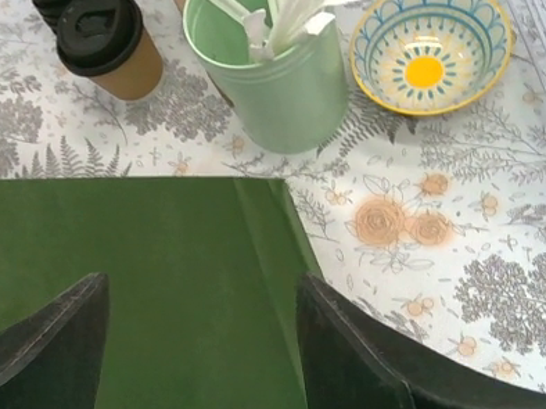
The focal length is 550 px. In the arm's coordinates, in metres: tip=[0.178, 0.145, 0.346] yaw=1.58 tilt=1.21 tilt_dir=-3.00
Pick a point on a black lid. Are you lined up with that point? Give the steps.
Black lid: pixel (101, 24)
Going straight down, the gripper lands at: (341, 356)
Error right in the image: about -0.179 m
Error up in the image: about 0.291 m
Image right, in the arm's axes = (cos(yaw), sin(yaw)) = (cos(1.58), sin(1.58)) = (-0.009, 1.000)
Image up, in the arm's axes = (-sin(yaw), cos(yaw)) = (-1.000, -0.009)
Move = error right * image right + error up * image up = -0.179 * (-0.009, 1.000) + 0.291 * (-1.000, -0.009) = (-0.289, -0.182) m
Goal = tip + move = (0.178, 0.145) + (-0.289, -0.182) = (-0.111, -0.037) m
Length of the move = sqrt((-0.289)^2 + (-0.182)^2) = 0.342 m
Lined up (within 0.02 m)? 0.342 >= 0.02, so no
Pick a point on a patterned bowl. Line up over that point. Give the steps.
Patterned bowl: pixel (431, 45)
Going straight down, the gripper lands at: (341, 356)
Error right in the image: about 0.100 m
Error up in the image: about 0.266 m
Image right, in the arm's axes = (cos(yaw), sin(yaw)) = (cos(1.58), sin(1.58)) = (-0.009, 1.000)
Image up, in the arm's axes = (-sin(yaw), cos(yaw)) = (-1.000, -0.009)
Move = error right * image right + error up * image up = 0.100 * (-0.009, 1.000) + 0.266 * (-1.000, -0.009) = (-0.267, 0.098) m
Goal = tip + move = (0.178, 0.145) + (-0.267, 0.098) = (-0.089, 0.243) m
Length of the move = sqrt((-0.267)^2 + 0.098^2) = 0.284 m
Lined up before the move (within 0.02 m)? 0.284 >= 0.02, so no
